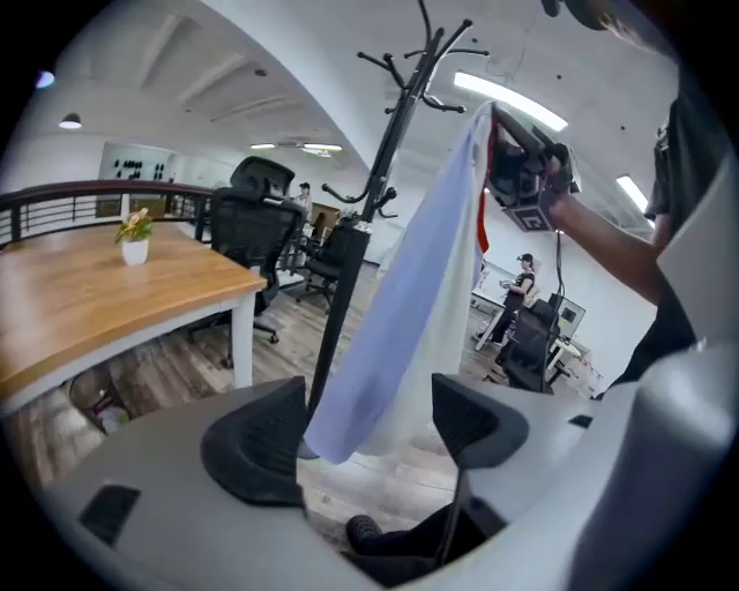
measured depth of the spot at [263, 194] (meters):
0.65
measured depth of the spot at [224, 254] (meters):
0.70
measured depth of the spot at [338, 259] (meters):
2.28
